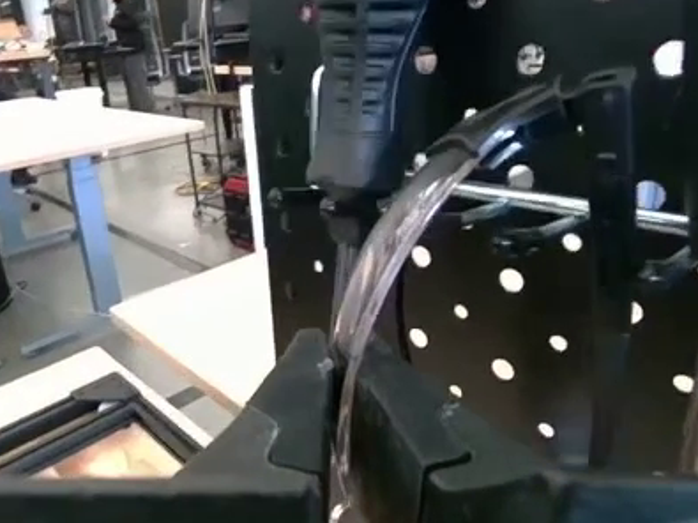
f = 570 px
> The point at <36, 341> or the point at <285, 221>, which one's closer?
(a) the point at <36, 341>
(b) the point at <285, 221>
b
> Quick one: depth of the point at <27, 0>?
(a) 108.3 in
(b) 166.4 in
b
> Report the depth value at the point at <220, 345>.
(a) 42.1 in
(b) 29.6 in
b
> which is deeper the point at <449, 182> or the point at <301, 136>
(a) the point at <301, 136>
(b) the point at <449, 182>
a
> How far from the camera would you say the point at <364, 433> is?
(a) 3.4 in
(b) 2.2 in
a
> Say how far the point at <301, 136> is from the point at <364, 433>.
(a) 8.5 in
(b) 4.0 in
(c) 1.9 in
b
